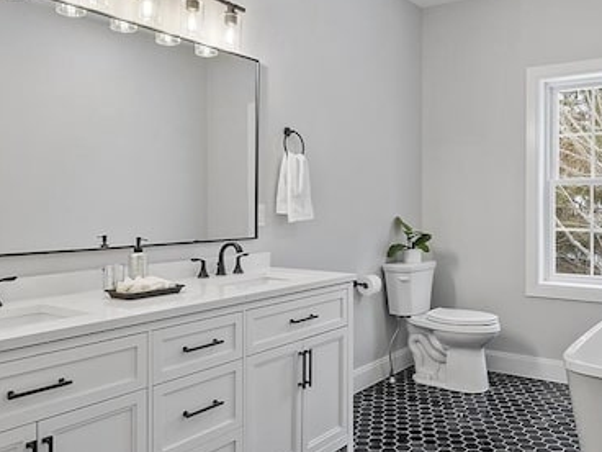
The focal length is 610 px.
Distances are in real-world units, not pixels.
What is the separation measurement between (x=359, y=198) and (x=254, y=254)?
3.38ft

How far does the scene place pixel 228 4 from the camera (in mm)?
2884

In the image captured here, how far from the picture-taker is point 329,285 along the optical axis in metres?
2.73

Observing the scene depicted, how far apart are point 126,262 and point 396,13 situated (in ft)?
8.97

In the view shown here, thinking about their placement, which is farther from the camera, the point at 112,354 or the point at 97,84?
the point at 97,84

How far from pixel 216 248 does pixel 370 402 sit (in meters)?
1.45

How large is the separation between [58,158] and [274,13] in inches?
57.0

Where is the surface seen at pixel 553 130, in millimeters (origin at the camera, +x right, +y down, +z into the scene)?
(1756, -663, 4087)

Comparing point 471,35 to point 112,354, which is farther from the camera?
point 471,35

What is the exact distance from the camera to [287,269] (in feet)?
10.3

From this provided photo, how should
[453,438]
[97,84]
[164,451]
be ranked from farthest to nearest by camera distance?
1. [453,438]
2. [97,84]
3. [164,451]

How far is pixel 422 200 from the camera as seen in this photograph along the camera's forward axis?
4585 mm

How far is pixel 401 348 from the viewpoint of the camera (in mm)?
4333

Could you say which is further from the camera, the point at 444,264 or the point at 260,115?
the point at 444,264

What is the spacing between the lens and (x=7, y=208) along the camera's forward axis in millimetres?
2153

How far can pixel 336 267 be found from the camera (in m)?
3.69

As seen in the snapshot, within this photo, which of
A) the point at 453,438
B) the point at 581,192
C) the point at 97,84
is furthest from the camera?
the point at 581,192

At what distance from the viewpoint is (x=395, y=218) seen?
14.0ft

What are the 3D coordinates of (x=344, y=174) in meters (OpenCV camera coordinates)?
(0.27, -0.32, 3.74)

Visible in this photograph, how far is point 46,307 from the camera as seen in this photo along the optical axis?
2085mm

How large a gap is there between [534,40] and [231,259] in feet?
8.51

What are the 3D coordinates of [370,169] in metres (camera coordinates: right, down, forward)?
(0.46, -0.37, 3.98)

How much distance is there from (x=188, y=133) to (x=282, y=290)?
0.86 m
